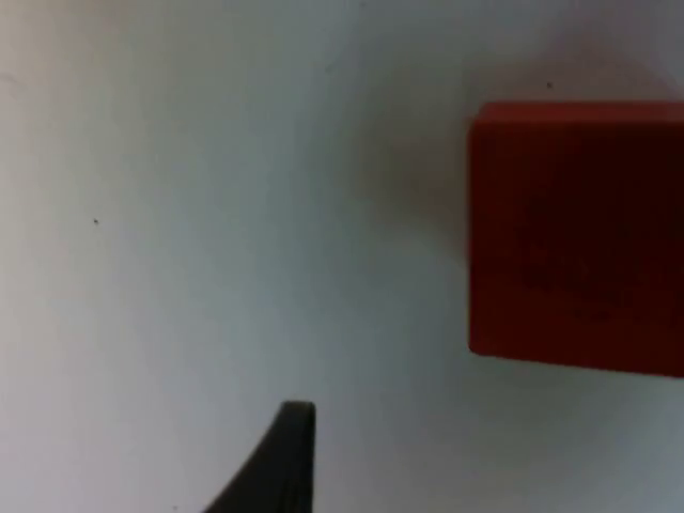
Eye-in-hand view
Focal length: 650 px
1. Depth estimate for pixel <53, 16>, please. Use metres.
0.213
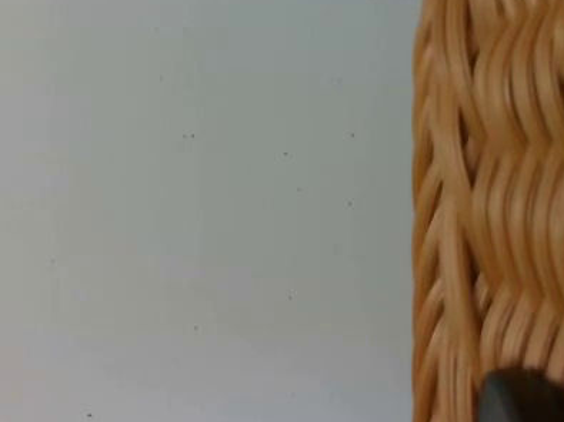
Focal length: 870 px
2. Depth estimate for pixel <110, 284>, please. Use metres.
0.274
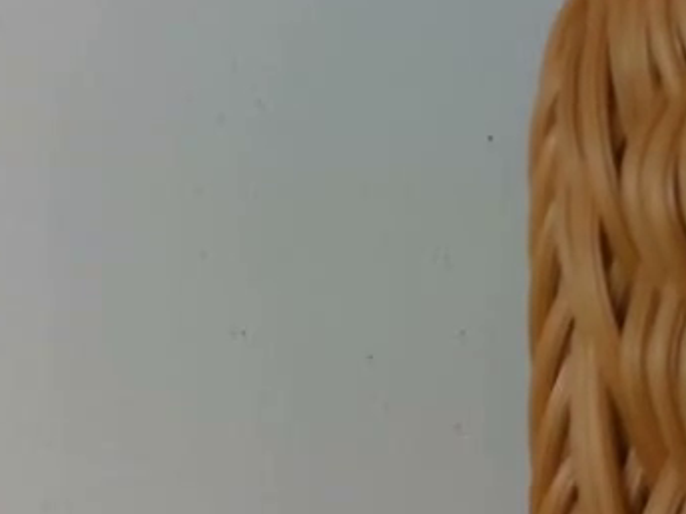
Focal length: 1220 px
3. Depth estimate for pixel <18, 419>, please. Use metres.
0.268
